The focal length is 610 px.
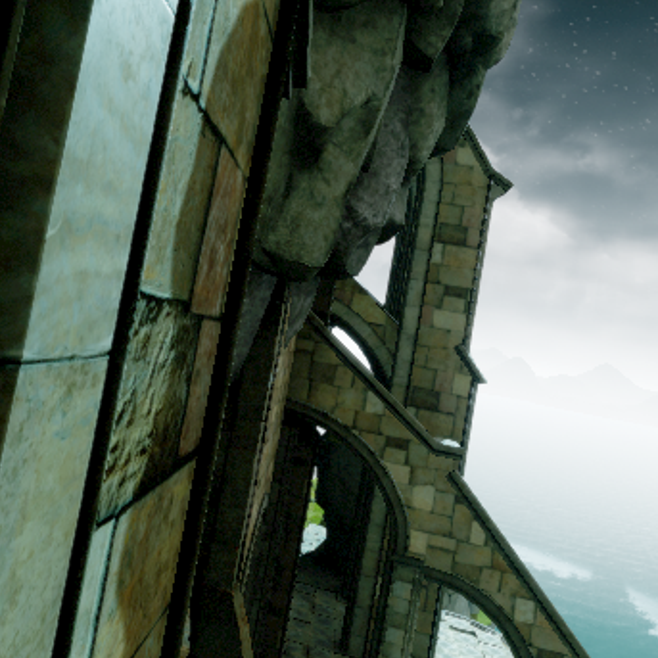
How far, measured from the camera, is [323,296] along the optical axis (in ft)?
54.2

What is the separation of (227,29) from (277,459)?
1492 centimetres

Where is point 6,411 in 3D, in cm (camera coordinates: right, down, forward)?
(-52, 13, 94)

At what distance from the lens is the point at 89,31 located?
3.16 feet

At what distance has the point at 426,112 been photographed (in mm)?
13618

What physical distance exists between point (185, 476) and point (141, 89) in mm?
1871

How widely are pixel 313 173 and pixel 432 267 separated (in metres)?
10.1

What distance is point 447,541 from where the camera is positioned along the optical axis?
52.8 feet

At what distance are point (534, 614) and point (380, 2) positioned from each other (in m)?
14.2

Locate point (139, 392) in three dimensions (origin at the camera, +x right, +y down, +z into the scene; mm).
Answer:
(-582, 193, 1829)

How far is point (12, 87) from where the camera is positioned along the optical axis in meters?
0.87

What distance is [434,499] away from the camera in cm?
1612

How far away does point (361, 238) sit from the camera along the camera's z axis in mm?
13007

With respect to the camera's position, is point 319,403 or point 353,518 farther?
point 353,518

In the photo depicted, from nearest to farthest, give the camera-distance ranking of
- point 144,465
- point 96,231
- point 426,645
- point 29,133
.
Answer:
1. point 29,133
2. point 96,231
3. point 144,465
4. point 426,645

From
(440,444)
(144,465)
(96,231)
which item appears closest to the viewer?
(96,231)

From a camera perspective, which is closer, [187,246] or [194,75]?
[194,75]

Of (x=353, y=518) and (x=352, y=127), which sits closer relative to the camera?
(x=352, y=127)

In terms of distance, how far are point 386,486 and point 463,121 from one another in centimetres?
910

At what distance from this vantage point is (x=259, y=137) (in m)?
2.88

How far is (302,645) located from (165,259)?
20.8 m

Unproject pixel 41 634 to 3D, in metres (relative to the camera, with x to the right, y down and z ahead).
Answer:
(-0.60, 0.63, 1.24)

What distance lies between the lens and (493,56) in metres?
14.1
